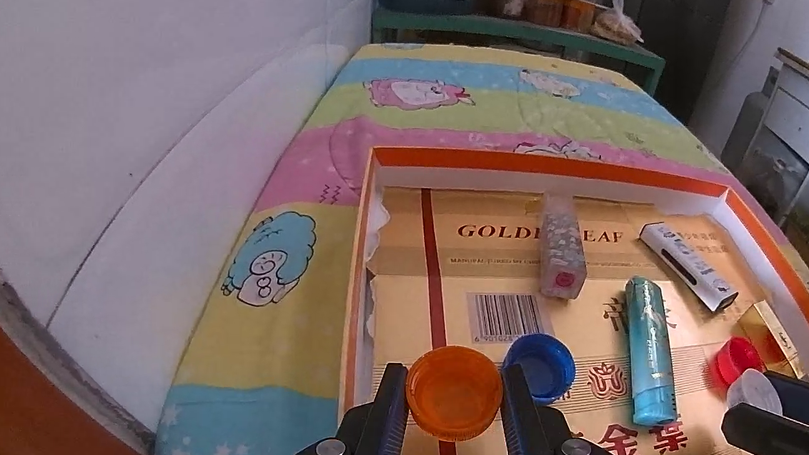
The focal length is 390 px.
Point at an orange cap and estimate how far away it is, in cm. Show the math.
Position in the image: (451, 387)
Opposite edges: (454, 345), (454, 440)
Size in the image = 440 - 345 = 95 px
True size ≈ 3.1 cm
Distance from the camera = focal length × true size / size in the image = 390 × 3.1 / 95 = 12.7 cm
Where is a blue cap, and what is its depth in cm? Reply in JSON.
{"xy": [545, 361], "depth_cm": 16.1}
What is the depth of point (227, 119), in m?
0.188
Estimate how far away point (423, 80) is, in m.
0.431
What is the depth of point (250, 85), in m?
0.212
